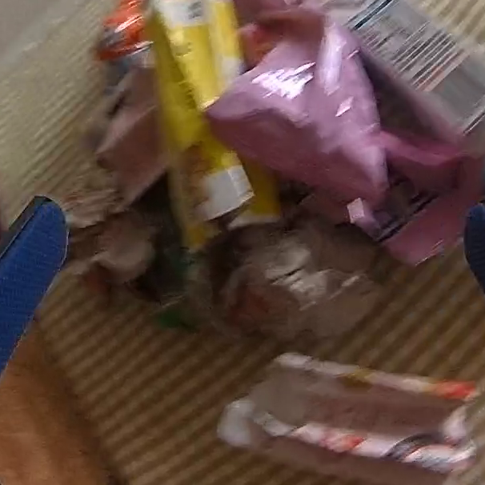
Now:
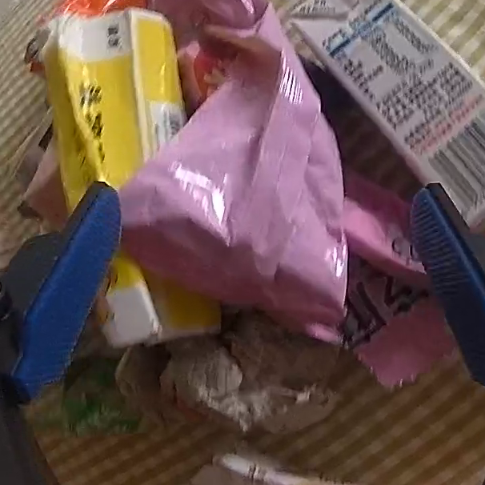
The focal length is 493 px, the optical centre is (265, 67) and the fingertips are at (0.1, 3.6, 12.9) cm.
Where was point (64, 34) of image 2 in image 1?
[159, 5]
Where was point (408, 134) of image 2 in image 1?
[412, 78]
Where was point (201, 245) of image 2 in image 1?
[280, 129]
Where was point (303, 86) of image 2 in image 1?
[344, 36]
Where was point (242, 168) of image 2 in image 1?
[305, 83]
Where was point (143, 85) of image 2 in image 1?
[219, 44]
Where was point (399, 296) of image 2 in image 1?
[418, 198]
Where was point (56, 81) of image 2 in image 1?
[157, 36]
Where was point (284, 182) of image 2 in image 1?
[336, 91]
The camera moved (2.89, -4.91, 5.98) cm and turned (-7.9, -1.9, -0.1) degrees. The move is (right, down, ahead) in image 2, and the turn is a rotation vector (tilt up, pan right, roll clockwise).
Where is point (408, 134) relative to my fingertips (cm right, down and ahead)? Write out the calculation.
In image 1: (412, 78)
Lens distortion: small
Without the rotation = (412, 78) rotated by (7.9, 1.9, 0.1) degrees = (431, 10)
Disparity in y = 10 - 134 = -124 px
Pixels from centre = 10 - 67 = -57 px
Depth = (focal length * move down - pixels from centre * move ahead) / disparity = (493 * (-4.91) - (-57) * 5.98) / (-124) = (-2420.63 - (-340.86)) / (-124) = -2079.77 / (-124) = 16.8 cm
Right of the camera: about 5.1 cm
Down from the camera: about 2.4 cm
From the fingertips = (right, down, depth) - fingertips = (5.1, 2.4, 16.8) - (0.1, 3.6, 12.9) = (5.0, -1.2, 3.9) cm
Between the fingers? no
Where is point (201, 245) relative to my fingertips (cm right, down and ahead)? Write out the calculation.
In image 1: (280, 129)
Lens distortion: noticeable, but triangulation still works here
Without the rotation = (280, 129) rotated by (7.9, 1.9, 0.1) degrees = (296, 61)
Disparity in y = 61 - 245 = -184 px
Pixels from centre = 61 - 67 = -6 px
Depth = (focal length * move down - pixels from centre * move ahead) / disparity = (493 * (-4.91) - (-6) * 5.98) / (-184) = (-2420.63 - (-35.88)) / (-184) = -2384.75 / (-184) = 13.0 cm
Right of the camera: about -1.8 cm
Down from the camera: about 4.9 cm
From the fingertips = (right, down, depth) - fingertips = (-1.8, 4.9, 13.0) - (0.1, 3.6, 12.9) = (-1.9, 1.3, 0.1) cm
Between the fingers? maybe
